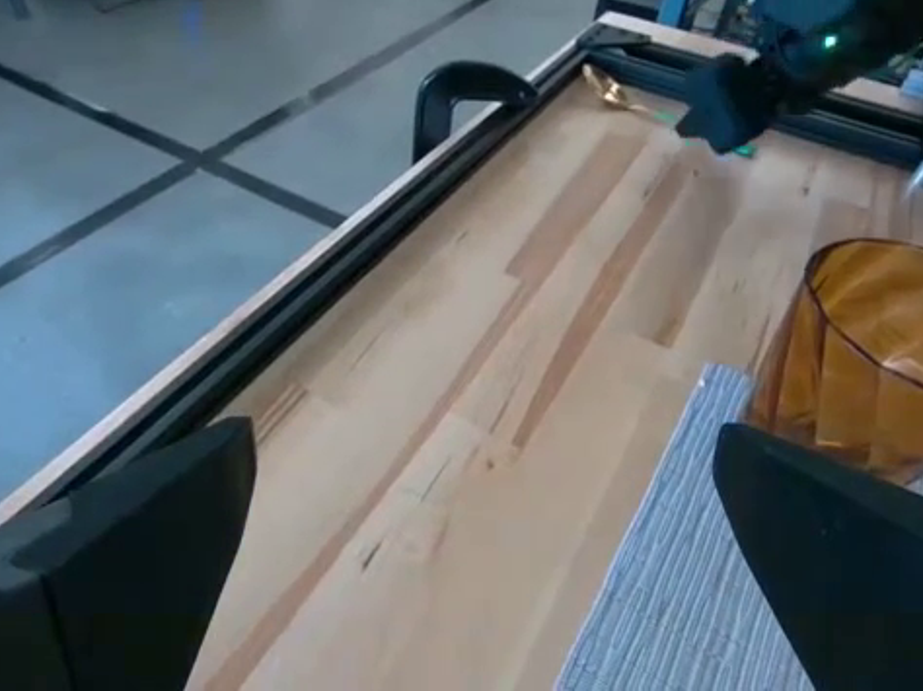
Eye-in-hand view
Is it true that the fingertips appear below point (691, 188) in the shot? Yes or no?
Yes.

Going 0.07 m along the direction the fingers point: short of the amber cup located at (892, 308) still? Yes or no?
Yes.

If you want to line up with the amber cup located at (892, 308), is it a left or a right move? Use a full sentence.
From the hand's current position, the amber cup located at (892, 308) is to the right.

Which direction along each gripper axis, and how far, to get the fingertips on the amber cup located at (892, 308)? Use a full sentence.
Move 0.193 m to the right, 0.025 m down and 0.175 m forward.

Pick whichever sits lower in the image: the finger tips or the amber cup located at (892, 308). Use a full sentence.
In the image, the finger tips appear lower than the amber cup located at (892, 308).

